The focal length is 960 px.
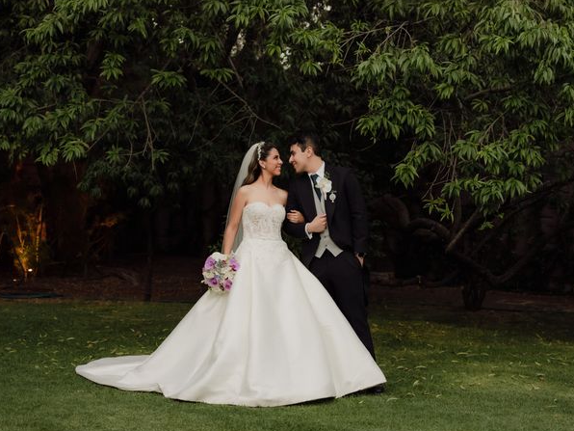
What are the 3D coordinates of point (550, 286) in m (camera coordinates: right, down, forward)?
(4.89, 1.32, 17.87)

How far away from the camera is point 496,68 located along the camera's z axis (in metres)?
8.78

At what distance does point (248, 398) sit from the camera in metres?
6.95

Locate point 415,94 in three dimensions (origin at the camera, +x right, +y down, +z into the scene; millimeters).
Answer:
(1330, -1255, 9949)

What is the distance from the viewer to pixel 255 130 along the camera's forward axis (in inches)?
480

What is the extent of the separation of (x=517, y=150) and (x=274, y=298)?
2513 millimetres

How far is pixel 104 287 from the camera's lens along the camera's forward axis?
17.9 metres

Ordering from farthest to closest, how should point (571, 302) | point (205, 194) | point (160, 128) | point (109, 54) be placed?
1. point (205, 194)
2. point (571, 302)
3. point (160, 128)
4. point (109, 54)

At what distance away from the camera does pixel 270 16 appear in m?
8.39

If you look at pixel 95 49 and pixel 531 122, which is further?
pixel 95 49

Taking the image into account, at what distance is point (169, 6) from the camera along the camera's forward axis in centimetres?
978

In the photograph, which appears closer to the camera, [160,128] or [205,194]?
[160,128]

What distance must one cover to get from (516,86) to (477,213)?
3.75 meters

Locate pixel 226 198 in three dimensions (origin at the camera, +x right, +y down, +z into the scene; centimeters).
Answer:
(-139, -40, 2228)

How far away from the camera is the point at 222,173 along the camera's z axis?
12242 mm

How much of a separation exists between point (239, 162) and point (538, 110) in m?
4.81

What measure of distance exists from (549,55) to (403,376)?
119 inches

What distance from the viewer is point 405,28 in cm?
927

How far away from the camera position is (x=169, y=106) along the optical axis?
1160 centimetres

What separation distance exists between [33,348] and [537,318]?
7517mm

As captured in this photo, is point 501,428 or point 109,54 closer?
point 501,428

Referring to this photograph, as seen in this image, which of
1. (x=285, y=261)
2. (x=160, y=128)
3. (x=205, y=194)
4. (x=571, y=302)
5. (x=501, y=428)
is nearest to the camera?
(x=501, y=428)

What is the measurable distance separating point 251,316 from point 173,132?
4.15m
